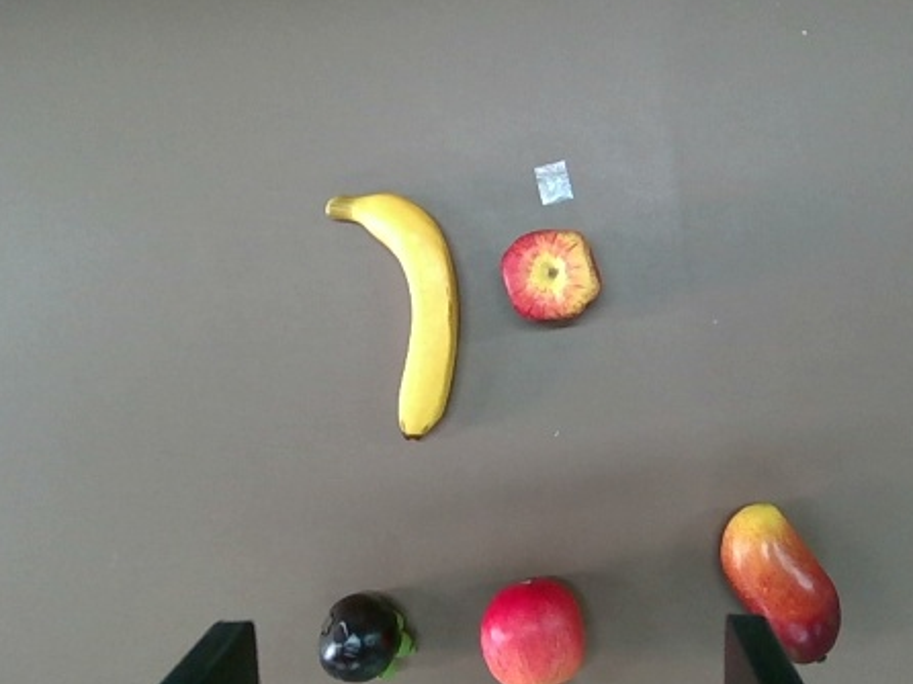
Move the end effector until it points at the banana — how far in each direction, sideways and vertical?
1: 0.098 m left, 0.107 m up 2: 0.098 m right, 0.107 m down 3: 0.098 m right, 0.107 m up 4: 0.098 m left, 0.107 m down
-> 1
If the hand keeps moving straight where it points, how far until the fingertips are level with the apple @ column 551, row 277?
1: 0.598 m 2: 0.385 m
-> 2
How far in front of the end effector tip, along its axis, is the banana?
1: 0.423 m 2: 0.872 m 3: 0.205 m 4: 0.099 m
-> 1
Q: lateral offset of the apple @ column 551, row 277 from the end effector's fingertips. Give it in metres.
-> 0.013 m right.
